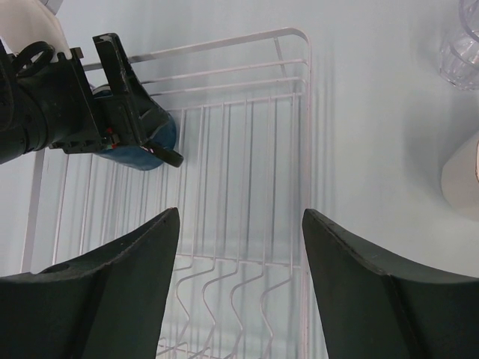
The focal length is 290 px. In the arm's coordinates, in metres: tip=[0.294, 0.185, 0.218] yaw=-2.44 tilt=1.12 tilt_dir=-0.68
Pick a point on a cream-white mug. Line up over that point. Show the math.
Cream-white mug: pixel (464, 176)
Going straight down, the gripper lands at: (305, 227)
Gap right in the image ≈ 0.134 m
Gap up in the image ≈ 0.033 m
Image right, in the arm's axes = (cos(yaw), sin(yaw)) = (cos(-2.44), sin(-2.44)) = (-0.764, -0.645)
Image up, in the arm's axes = (-sin(yaw), cos(yaw)) = (0.645, -0.764)
Move = gap right × image right + gap up × image up = 0.134 × (-0.764, -0.645) + 0.033 × (0.645, -0.764) = (-0.081, -0.112) m
New position = tip + move = (0.294, 0.185) + (-0.081, -0.112) = (0.213, 0.073) m
Distance to move = √((-0.081)² + (-0.112)²) = 0.138 m
Lined up before the move (within 0.02 m)? 0.138 ≥ 0.02, so no
